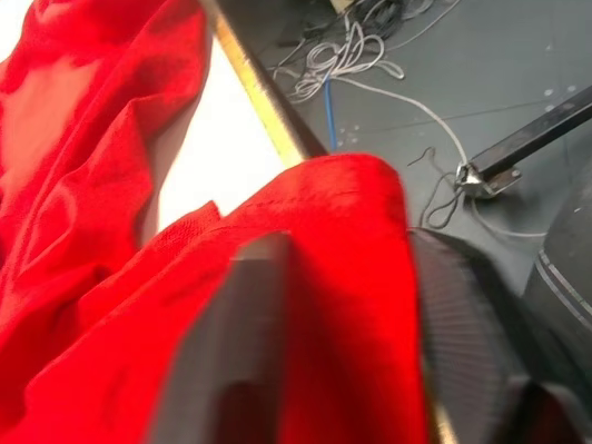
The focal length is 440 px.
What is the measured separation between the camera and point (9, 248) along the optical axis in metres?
0.202

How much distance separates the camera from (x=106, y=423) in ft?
0.328

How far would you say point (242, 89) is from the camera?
0.199 metres

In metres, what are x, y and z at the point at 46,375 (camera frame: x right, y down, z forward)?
(-0.061, 0.037, 0.108)

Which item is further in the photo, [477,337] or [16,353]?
[16,353]

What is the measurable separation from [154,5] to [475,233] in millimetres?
914

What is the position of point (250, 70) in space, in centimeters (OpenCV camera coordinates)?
(-2.1, -7.0, 20.2)

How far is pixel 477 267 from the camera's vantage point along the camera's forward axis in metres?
0.073

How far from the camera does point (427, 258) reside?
8.5 cm

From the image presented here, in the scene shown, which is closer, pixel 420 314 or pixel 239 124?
pixel 420 314

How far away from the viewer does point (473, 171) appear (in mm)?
948

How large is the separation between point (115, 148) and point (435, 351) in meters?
0.148

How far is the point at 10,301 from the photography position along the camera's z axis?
0.141m

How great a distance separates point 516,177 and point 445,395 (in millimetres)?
921

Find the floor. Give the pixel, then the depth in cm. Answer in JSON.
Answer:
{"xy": [390, 42], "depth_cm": 130.1}

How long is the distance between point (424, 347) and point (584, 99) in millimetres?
860

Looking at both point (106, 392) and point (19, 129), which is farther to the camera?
point (19, 129)

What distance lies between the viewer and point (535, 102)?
3.256 ft
